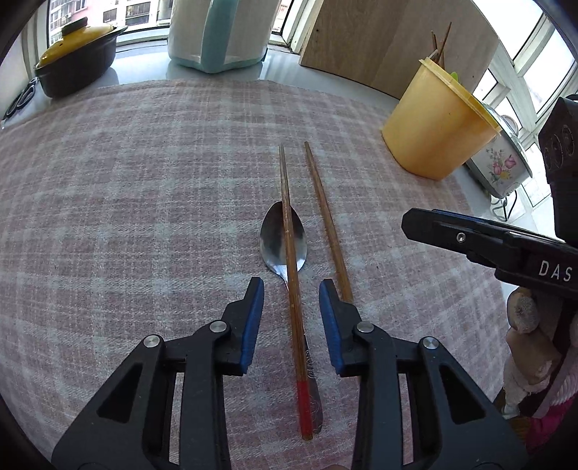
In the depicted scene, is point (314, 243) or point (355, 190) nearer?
point (314, 243)

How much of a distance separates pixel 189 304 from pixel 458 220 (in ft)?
0.526

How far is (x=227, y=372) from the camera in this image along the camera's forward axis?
64 mm

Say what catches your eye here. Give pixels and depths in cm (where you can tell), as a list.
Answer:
- wooden board (390, 43)
- checked cloth (126, 181): 14.0 cm
- flowered appliance (502, 163)
- steel spoon (275, 239): 15.3 cm

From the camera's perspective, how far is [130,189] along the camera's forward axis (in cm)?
13.9

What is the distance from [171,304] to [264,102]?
9.34 inches

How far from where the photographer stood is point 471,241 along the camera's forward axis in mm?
82

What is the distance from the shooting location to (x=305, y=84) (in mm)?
302

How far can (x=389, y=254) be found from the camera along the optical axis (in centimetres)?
18.7

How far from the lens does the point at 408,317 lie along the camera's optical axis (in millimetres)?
162

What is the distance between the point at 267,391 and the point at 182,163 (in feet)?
0.589

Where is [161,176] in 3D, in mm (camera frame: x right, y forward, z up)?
(-102, 153, 41)

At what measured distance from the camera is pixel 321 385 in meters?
0.119

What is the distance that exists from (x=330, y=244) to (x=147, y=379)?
15.0 cm

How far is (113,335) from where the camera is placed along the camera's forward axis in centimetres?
9.3

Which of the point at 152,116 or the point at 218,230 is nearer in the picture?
the point at 218,230

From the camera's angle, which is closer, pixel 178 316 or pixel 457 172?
pixel 178 316

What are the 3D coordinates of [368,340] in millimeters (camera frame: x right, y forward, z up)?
(28, 68, -39)
